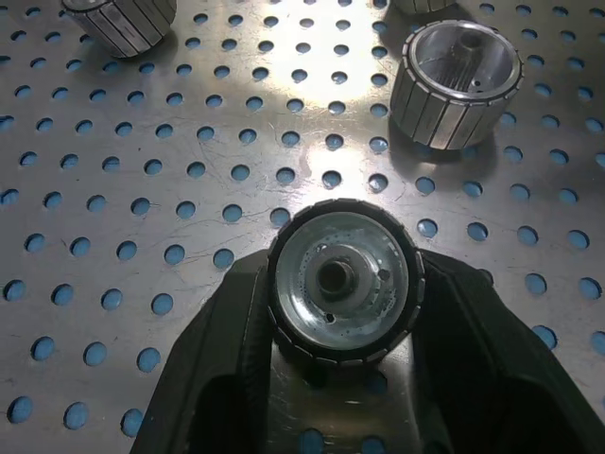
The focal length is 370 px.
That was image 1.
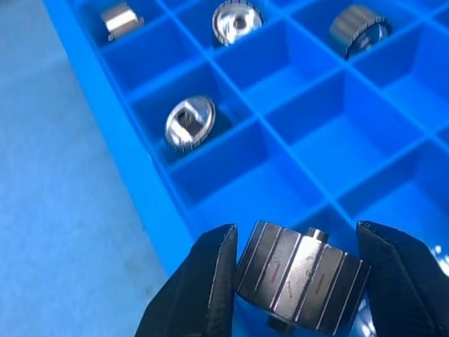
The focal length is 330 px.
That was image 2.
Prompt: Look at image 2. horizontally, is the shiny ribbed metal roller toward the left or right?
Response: right

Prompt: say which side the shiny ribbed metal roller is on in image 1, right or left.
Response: right

